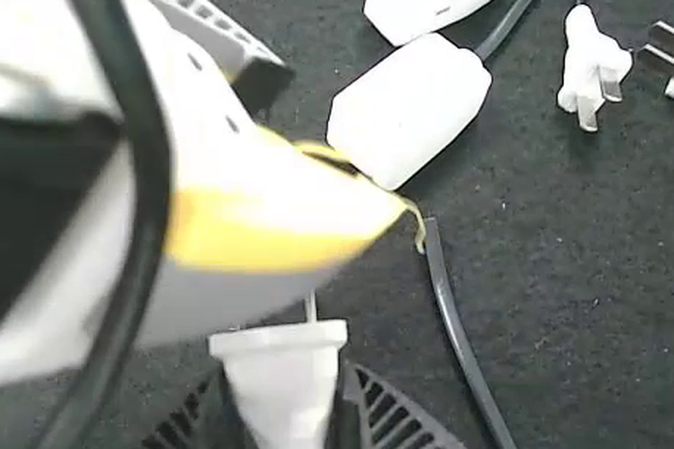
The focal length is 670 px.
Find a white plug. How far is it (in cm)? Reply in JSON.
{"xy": [414, 103], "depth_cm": 20.2}
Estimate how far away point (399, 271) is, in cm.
20.5
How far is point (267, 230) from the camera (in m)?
0.078
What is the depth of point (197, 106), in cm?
6.6
